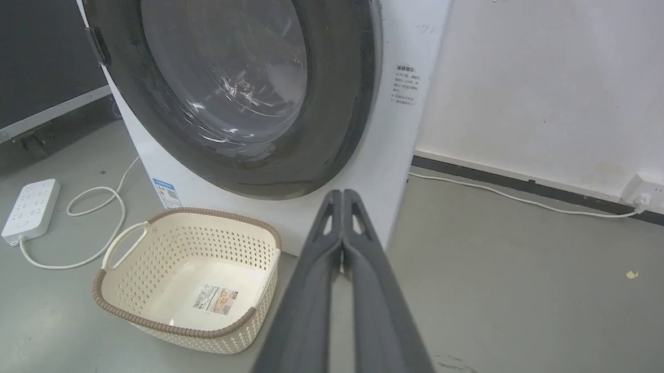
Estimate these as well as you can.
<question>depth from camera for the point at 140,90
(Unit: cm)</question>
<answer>48.4</answer>
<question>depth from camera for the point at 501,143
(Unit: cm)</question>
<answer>84.8</answer>
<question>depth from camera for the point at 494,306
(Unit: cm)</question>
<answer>61.9</answer>
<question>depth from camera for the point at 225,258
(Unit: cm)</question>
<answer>67.2</answer>
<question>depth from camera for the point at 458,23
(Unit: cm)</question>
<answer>71.3</answer>
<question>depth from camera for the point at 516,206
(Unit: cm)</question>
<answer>87.1</answer>
